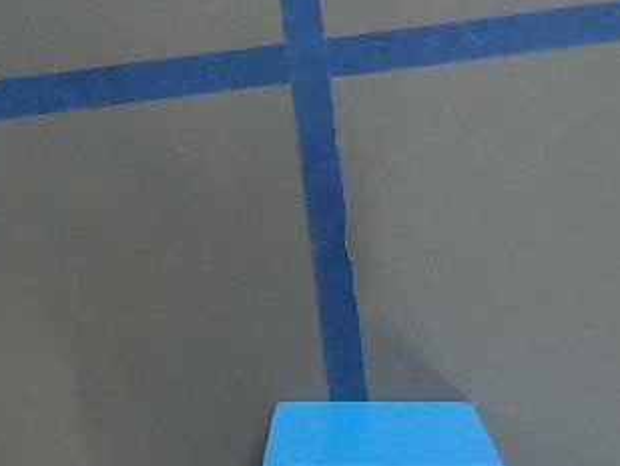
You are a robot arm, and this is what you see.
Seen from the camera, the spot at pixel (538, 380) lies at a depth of 0.237 metres.
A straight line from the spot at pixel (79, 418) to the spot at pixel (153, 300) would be 0.035 metres long.
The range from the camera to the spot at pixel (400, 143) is 0.232 metres.
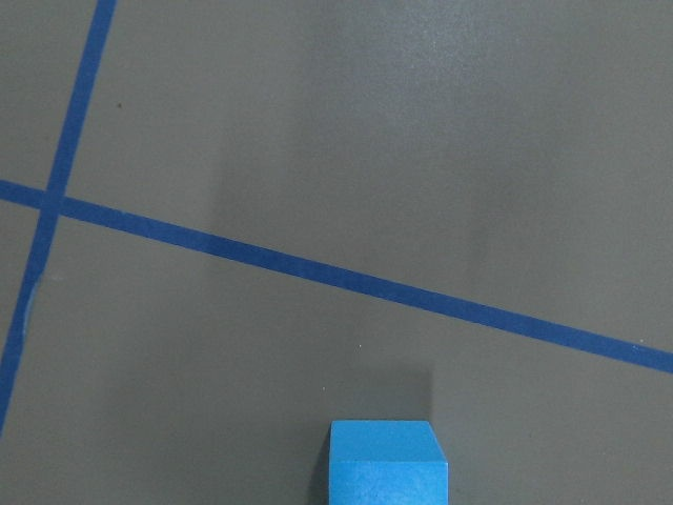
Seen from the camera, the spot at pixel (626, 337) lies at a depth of 0.247 metres.
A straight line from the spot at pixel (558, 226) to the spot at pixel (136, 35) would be 0.237 metres long.
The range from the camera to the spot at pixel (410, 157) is 0.247 metres.
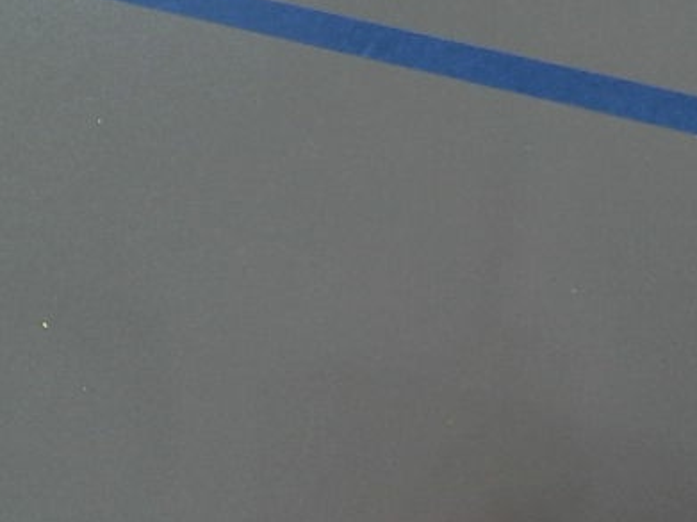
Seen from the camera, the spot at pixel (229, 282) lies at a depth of 0.213 metres.
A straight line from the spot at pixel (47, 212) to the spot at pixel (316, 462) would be 0.097 metres long.
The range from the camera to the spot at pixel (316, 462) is 0.200 metres.
